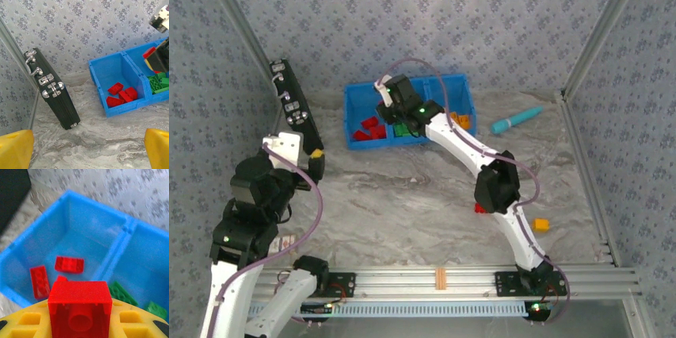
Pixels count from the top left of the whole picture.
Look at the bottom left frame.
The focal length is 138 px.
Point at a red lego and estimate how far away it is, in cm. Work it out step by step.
Pixel: (80, 308)
Endpoints: (48, 308), (111, 308)
Size in the image = 111 - 48 = 63 px
True size ≈ 2.9 cm
Depth = focal length · true size / size in the image = 138 · 2.9 / 63 = 6.4 cm
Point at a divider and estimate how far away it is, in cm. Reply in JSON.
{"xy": [116, 261], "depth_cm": 21.2}
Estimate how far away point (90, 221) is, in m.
0.31
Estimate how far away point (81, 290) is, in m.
0.07
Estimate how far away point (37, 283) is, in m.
0.28
